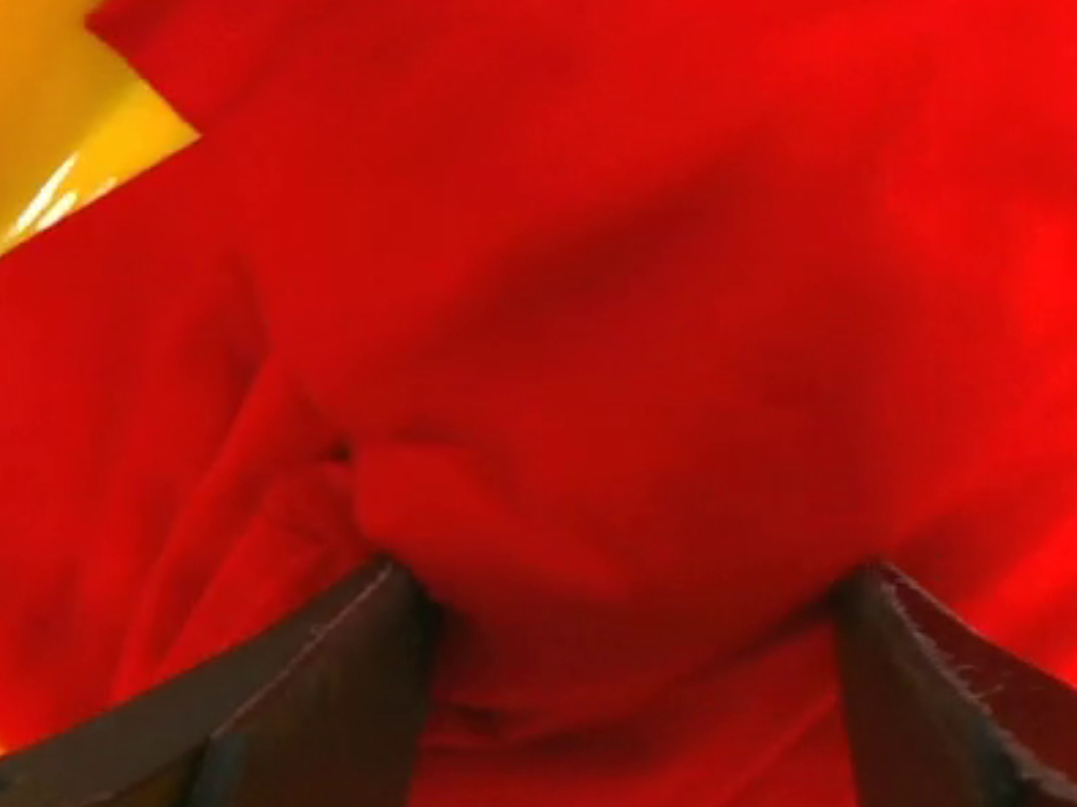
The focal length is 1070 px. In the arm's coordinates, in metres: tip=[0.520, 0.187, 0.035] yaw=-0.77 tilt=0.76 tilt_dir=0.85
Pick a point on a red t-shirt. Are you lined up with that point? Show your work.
Red t-shirt: pixel (699, 222)
Spot straight below the gripper: (632, 568)
Gap right in the image ≈ 0.010 m
Gap up in the image ≈ 0.047 m
Image right, in the arm's axes = (cos(yaw), sin(yaw)) = (cos(-0.77), sin(-0.77)) = (0.718, -0.696)
Image up, in the arm's axes = (-sin(yaw), cos(yaw)) = (0.696, 0.718)
Move = gap right * image right + gap up * image up = 0.010 * (0.718, -0.696) + 0.047 * (0.696, 0.718) = (0.040, 0.027) m
New position = tip + move = (0.520, 0.187) + (0.040, 0.027) = (0.560, 0.214) m
Length of the move = sqrt(0.040^2 + 0.027^2) = 0.048 m
Lined up (within 0.02 m)? 0.048 >= 0.02, so no
